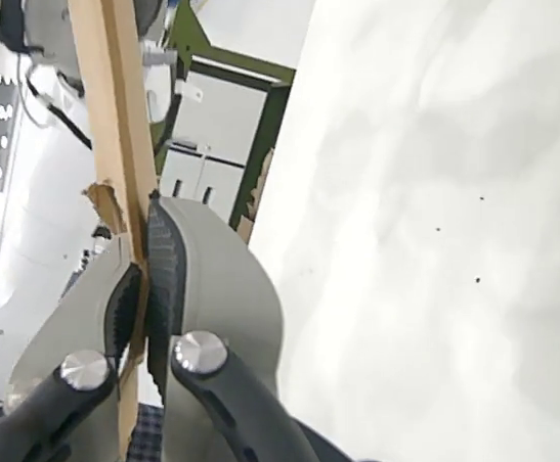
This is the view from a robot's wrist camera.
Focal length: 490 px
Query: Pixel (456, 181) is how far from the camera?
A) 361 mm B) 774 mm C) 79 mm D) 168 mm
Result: A)
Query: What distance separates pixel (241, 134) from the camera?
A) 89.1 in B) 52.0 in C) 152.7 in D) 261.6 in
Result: B)
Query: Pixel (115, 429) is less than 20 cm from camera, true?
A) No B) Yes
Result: B)
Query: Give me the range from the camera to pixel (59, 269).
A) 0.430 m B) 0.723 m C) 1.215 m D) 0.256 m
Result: A)
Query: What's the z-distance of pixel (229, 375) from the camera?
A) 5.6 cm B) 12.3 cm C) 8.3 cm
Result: C)
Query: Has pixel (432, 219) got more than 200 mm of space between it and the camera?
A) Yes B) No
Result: A)
